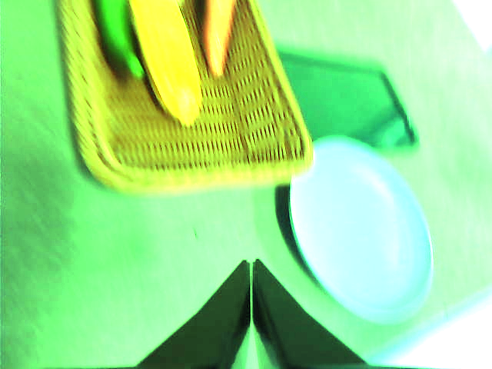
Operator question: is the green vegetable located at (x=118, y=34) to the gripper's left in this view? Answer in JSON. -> {"value": true}
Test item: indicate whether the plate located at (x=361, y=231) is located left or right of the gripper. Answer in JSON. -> {"value": "right"}
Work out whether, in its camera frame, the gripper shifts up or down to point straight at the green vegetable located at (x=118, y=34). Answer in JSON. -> {"value": "up"}
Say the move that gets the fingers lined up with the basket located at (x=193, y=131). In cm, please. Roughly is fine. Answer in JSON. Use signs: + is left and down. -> {"left_cm": 6, "down_cm": 0}
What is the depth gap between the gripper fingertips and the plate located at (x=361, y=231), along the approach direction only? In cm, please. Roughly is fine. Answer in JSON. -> {"value_cm": 26}
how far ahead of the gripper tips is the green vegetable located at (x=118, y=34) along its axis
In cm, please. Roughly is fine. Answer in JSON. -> {"value_cm": 23}
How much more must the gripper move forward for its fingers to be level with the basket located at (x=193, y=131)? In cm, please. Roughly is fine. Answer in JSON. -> {"value_cm": 23}
